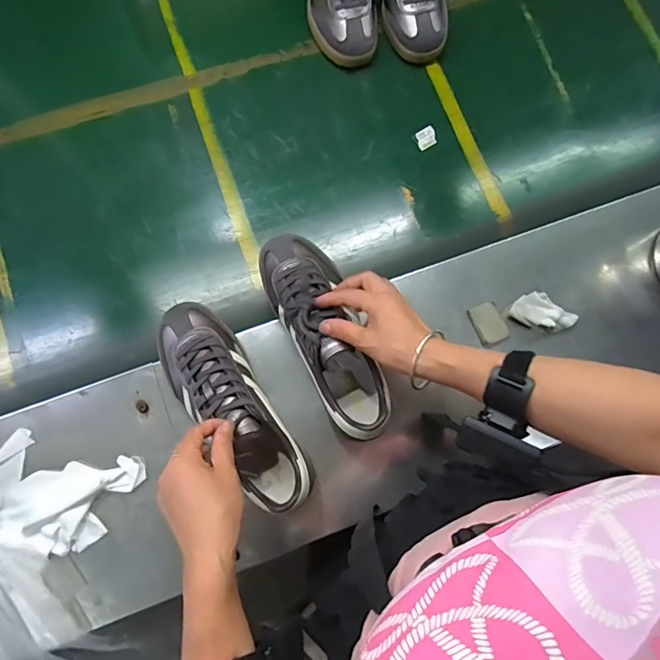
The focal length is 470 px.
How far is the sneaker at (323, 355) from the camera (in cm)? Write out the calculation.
Opposite edges: (278, 235), (379, 436)
Real size parallel to the image plane ~ 26.0 cm
Size in the image = sqrt((379 - 278)**2 + (436 - 235)**2) = 225 px
Depth = focal length * real size / size in the image = 470 * 26.0 / 225 = 54.3 cm
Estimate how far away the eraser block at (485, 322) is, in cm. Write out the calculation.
Opposite edges: (479, 304), (498, 343)
Real size parallel to the image plane ~ 5.6 cm
Size in the image = sqrt((498 - 479)**2 + (343 - 304)**2) = 43 px
Depth = focal length * real size / size in the image = 470 * 5.6 / 43 = 61.2 cm
